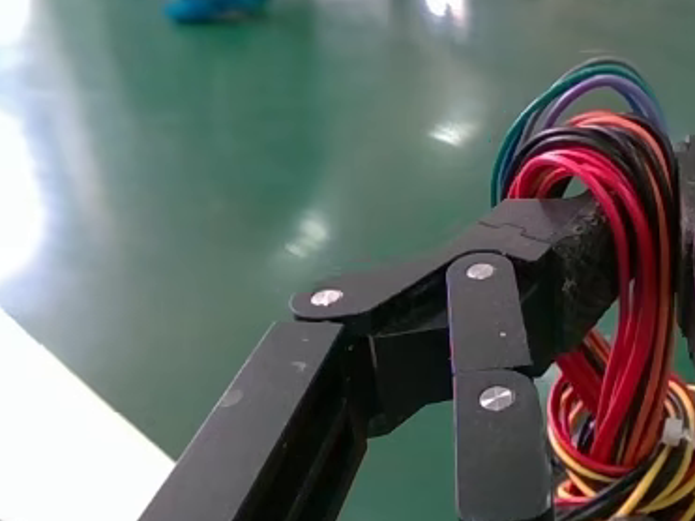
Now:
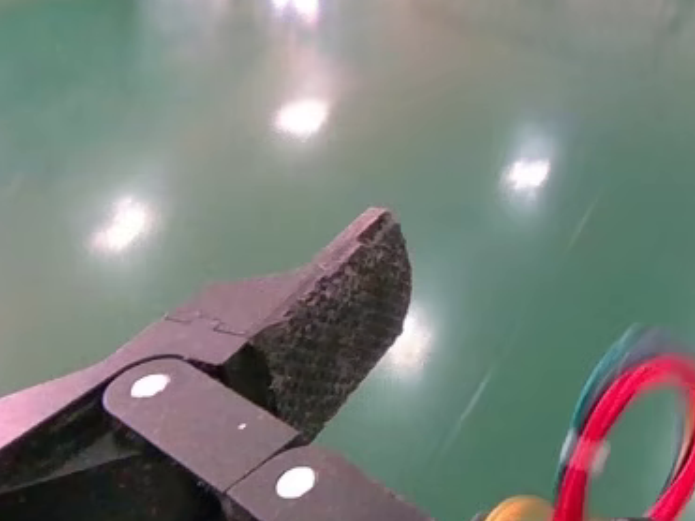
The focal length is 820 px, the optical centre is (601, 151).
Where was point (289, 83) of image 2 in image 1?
[445, 98]
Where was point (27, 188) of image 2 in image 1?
[221, 201]
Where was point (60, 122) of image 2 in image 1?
[248, 140]
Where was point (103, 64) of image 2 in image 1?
[284, 86]
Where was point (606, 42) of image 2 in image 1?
out of view
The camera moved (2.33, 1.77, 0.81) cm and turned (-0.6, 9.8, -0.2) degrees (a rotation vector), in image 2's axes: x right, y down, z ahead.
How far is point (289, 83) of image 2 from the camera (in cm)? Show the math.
Same point in image 1: (445, 98)
Lens distortion: small
Corrected for the turn = (445, 98) rotated by (0.6, -9.8, 0.2) degrees = (293, 86)
Parallax in x = 293 - 289 = 4 px, too small to triangulate
Depth ~ 260.6 cm
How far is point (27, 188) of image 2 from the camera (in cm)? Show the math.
Same point in image 1: (221, 201)
Lens distortion: too large to triangulate
Depth ~ 197.6 cm
